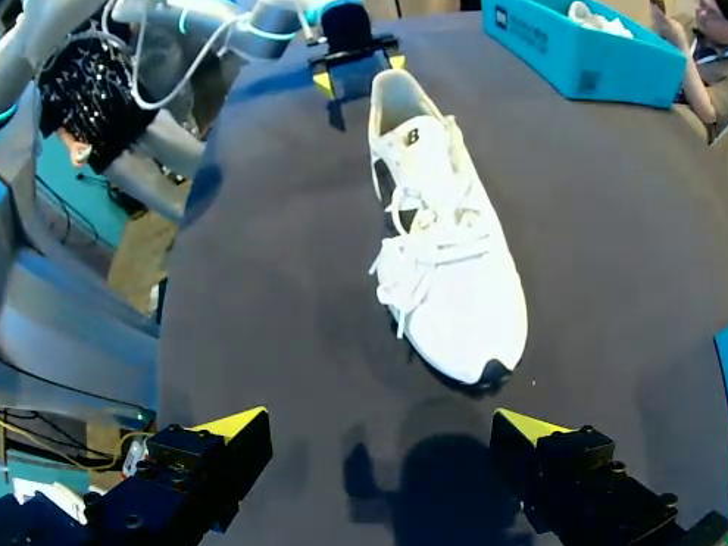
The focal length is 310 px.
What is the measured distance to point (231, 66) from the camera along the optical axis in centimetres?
168.6

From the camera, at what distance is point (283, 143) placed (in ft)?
1.455

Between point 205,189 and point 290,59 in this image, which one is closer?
point 205,189

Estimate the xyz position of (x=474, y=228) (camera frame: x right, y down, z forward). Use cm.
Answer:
(8.0, -3.3, 21.5)

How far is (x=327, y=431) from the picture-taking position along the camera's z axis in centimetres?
23.5

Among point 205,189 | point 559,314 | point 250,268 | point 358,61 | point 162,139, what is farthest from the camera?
point 162,139

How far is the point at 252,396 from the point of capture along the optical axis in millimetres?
266

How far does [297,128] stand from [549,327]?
1.467 ft

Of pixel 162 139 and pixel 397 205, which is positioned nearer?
pixel 397 205

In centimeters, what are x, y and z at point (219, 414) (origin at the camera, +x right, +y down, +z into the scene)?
(-14.8, 13.8, 26.4)

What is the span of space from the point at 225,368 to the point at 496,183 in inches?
13.83

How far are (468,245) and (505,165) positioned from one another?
0.179 m

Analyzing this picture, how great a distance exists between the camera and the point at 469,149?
1.135 ft

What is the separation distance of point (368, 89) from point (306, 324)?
1.359 feet

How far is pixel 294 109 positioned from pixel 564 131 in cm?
43.7

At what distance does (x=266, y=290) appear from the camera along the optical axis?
1.041 feet

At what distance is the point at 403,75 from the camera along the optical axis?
0.821 ft

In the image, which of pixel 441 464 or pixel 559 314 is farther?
pixel 559 314

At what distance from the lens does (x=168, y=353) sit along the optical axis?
12.41 inches

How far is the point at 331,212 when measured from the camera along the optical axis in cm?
34.6

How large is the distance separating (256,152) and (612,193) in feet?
1.666

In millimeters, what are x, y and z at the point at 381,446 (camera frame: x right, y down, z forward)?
(13, 138, 220)

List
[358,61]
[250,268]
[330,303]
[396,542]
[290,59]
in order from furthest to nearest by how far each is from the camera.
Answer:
[290,59] > [358,61] > [250,268] > [330,303] > [396,542]
